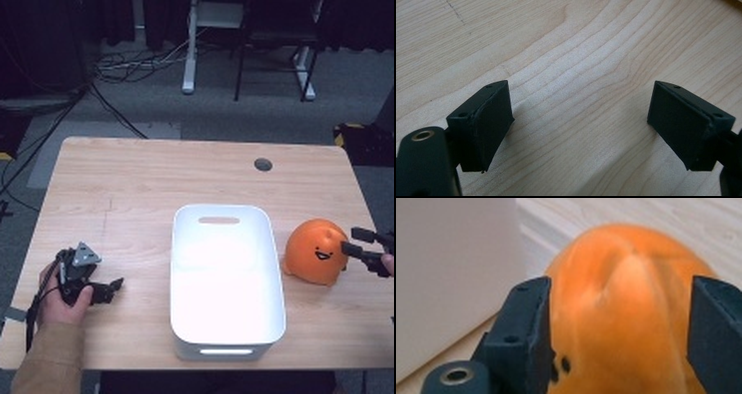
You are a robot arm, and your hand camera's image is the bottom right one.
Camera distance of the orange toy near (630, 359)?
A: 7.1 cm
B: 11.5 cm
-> B
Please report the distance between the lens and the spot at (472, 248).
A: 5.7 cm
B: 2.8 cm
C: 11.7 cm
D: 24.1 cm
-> D
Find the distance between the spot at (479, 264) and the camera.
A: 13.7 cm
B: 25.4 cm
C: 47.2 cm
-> B
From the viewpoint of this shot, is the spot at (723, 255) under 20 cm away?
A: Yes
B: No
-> B
